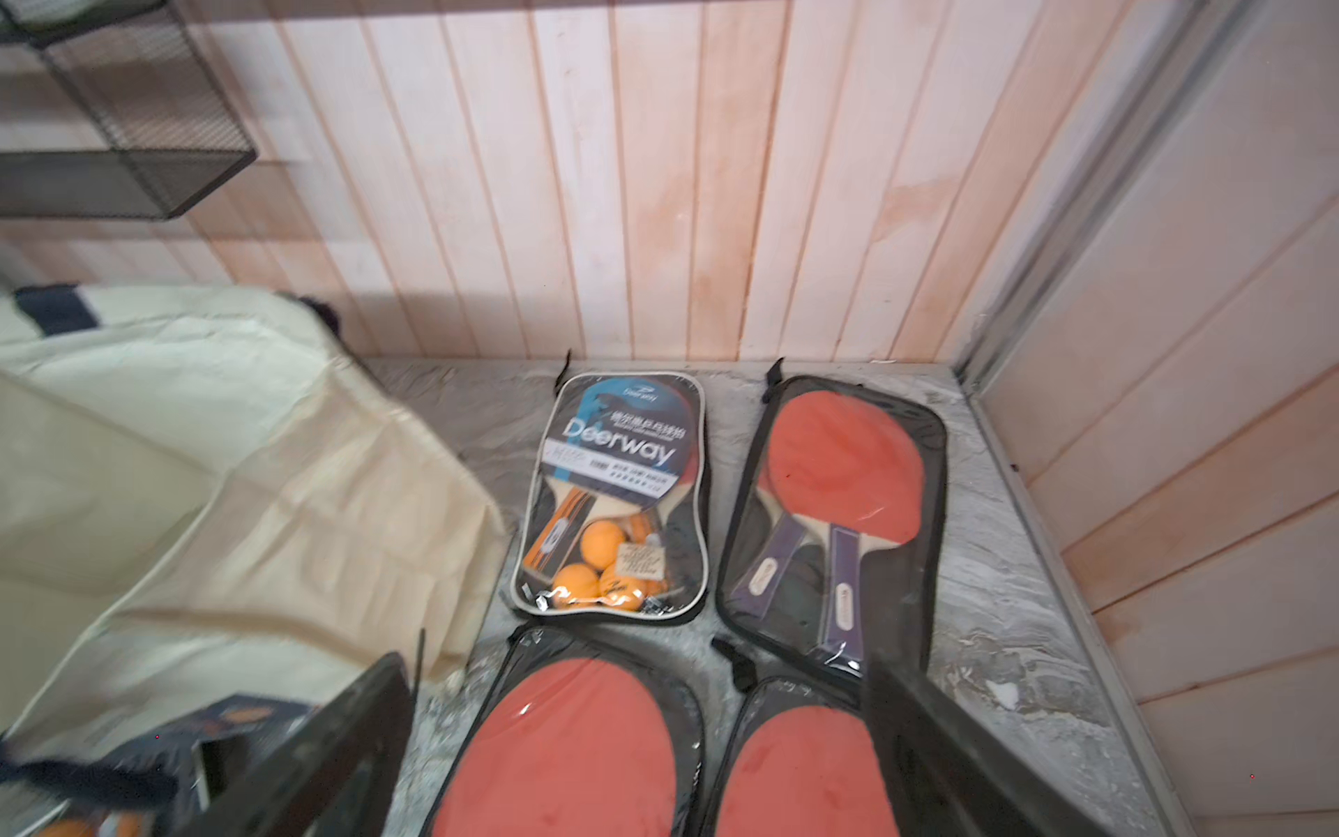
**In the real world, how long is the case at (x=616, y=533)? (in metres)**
0.249

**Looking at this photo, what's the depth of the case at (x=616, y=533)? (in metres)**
0.420

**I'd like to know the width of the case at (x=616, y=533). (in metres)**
0.169

